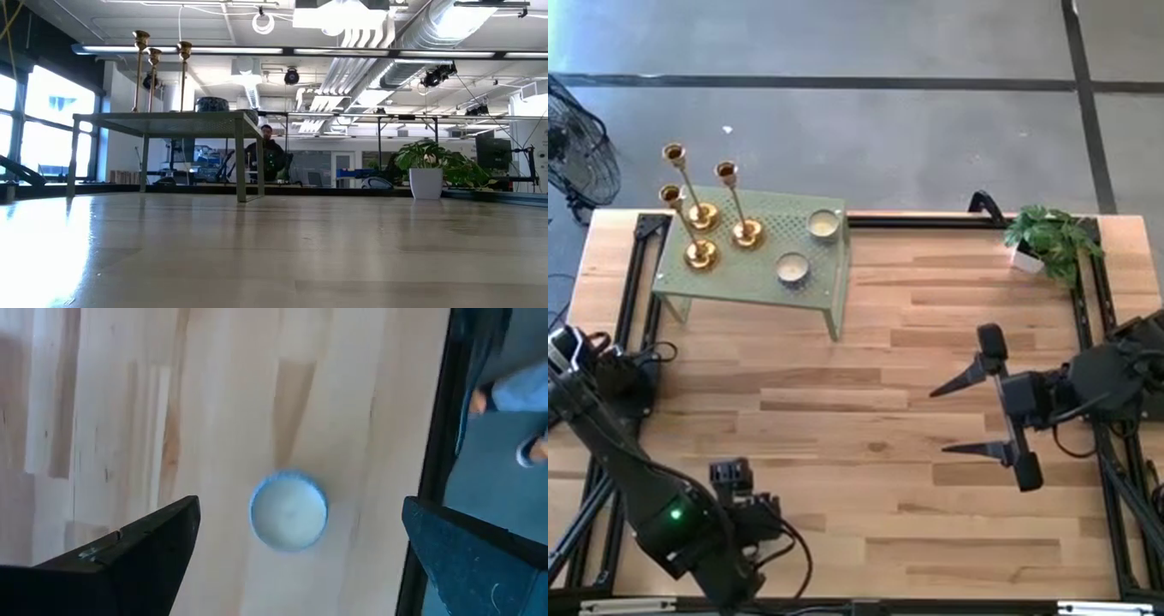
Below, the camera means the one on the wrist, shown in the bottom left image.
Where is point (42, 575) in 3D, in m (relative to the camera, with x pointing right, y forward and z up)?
(-0.037, 0.043, -0.018)

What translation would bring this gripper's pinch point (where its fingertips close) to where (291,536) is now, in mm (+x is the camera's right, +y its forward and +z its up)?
(2, 108, -37)

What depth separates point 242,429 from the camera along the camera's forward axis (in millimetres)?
244

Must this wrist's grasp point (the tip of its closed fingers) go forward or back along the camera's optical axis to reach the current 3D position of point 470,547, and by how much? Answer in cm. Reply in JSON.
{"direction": "back", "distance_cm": 3.6}

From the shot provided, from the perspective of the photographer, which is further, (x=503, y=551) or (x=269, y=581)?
(x=269, y=581)

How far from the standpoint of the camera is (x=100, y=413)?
25.0 cm

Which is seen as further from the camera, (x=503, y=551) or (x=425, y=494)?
(x=425, y=494)

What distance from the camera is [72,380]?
0.819ft

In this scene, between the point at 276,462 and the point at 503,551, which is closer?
the point at 503,551

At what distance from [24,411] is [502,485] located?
1.24 m

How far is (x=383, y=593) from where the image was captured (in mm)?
247

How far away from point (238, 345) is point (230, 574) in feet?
0.67

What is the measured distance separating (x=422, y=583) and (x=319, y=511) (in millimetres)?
123

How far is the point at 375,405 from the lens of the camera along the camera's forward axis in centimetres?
23.5

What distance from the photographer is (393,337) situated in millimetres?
230

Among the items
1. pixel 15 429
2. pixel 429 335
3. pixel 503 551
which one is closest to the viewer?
pixel 503 551

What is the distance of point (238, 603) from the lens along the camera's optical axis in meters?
0.26

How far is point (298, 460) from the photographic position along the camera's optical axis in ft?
0.80

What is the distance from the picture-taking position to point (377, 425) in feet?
0.78

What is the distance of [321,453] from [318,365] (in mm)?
75

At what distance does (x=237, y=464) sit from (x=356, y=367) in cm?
13.2

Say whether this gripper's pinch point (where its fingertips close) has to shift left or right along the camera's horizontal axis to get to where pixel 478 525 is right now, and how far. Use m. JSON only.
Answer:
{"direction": "right", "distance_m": 0.048}

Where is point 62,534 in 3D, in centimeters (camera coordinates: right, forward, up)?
(-20.3, 26.1, -6.6)

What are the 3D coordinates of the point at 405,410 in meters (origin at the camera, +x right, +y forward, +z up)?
(0.110, 0.234, 0.046)

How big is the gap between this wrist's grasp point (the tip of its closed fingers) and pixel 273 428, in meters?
0.14

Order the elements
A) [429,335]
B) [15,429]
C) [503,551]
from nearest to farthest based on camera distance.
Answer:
[503,551] < [429,335] < [15,429]

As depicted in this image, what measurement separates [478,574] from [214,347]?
0.781 ft
